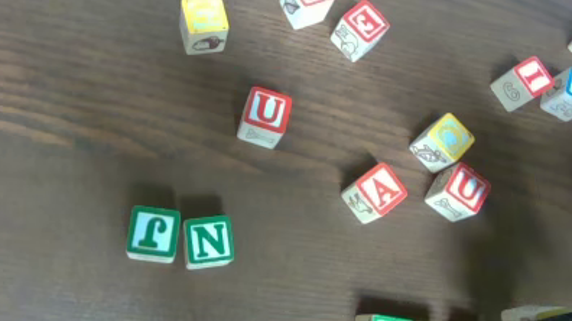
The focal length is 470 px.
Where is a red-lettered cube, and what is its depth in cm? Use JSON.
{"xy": [377, 193], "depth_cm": 33.2}
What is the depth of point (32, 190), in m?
0.31
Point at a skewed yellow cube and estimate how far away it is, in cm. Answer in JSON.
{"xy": [204, 19], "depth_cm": 34.1}
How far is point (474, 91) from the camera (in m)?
0.41
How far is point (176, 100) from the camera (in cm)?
35.2
